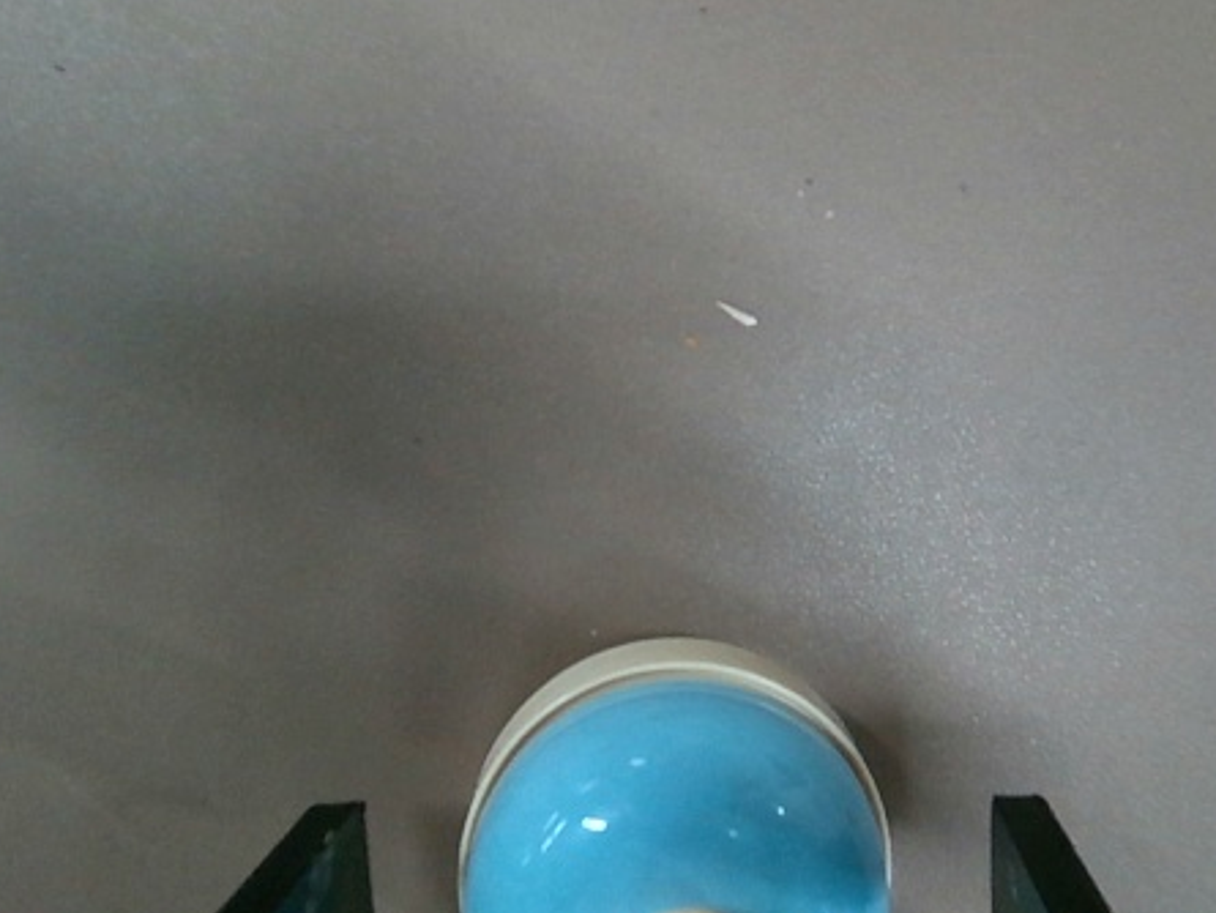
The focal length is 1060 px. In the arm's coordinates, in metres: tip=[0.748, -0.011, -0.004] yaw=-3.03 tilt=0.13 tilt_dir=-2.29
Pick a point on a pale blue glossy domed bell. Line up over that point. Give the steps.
Pale blue glossy domed bell: at (679, 840)
Going straight down, the gripper lands at: (679, 818)
Gap right in the image ~ -0.001 m
Gap up in the image ~ 0.011 m (measured parallel to the ground, though from here the point appears below the landing spot)
Image right, in the arm's axes = (cos(yaw), sin(yaw)) = (cos(-3.03), sin(-3.03)) = (-0.994, -0.111)
Image up, in the arm's axes = (-sin(yaw), cos(yaw)) = (0.111, -0.994)
Move = gap right * image right + gap up * image up = -0.001 * (-0.994, -0.111) + 0.011 * (0.111, -0.994) = (0.002, -0.011) m
Goal = tip + move = (0.748, -0.011) + (0.002, -0.011) = (0.750, -0.022) m
Distance to move = sqrt(0.002**2 + (-0.011)**2) = 0.011 m
Lined up before moving (within 0.02 m)? 0.011 < 0.02, so yes
